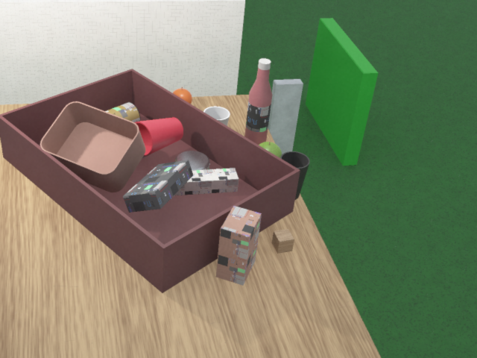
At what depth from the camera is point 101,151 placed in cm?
156.1

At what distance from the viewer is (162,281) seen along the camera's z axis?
1.31 meters

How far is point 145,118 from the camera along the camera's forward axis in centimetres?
183.9

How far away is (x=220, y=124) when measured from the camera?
162.7 cm

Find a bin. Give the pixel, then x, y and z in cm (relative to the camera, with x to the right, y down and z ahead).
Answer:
[95, 145], at (-33.4, -7.8, 156.9)

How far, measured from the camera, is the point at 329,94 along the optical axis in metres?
3.48

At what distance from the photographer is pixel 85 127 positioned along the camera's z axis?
159.8cm

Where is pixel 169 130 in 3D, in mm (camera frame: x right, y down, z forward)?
(-166, -116, 1618)

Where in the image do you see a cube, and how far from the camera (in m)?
(282,241), 1.433 m

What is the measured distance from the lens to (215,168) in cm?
167.8

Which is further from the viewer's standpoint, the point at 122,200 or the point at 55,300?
the point at 122,200

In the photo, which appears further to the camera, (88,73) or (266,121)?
(88,73)

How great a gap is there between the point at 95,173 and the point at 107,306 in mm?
308

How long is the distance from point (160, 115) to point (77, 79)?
0.42 metres

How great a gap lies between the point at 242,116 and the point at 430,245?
141.8cm

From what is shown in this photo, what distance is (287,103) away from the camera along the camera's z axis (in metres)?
3.21

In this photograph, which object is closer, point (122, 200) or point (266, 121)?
point (122, 200)

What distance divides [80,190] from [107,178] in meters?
0.07

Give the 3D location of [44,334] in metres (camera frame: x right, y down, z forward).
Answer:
(-0.354, 0.283, 1.222)
